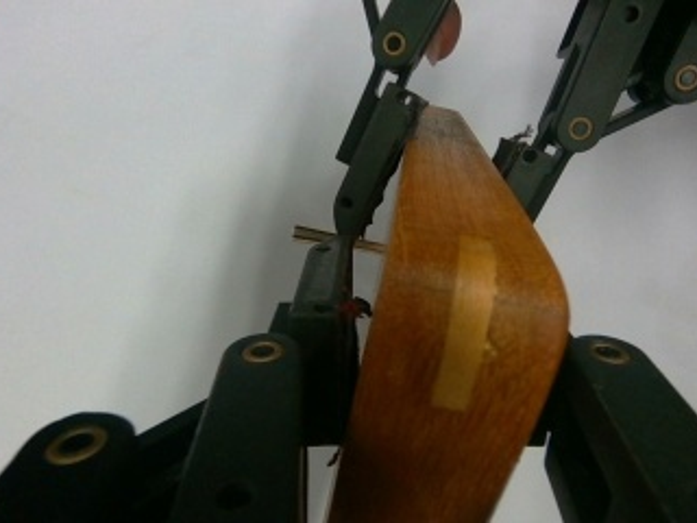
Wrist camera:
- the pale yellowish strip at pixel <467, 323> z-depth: 0.060 metres
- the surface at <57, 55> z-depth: 0.326 metres
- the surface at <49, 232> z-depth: 0.281 metres
